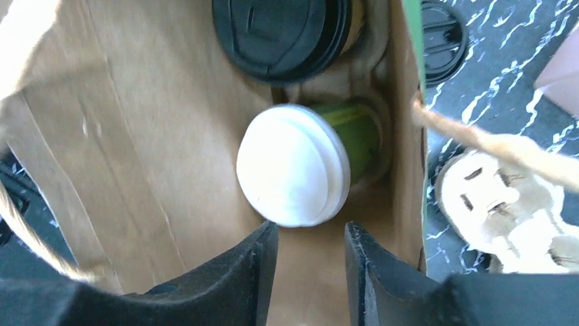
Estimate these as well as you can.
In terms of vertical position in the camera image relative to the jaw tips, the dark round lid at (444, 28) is further up.
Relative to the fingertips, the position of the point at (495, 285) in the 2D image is lower.
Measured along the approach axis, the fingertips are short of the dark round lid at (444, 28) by 0.260 metres.
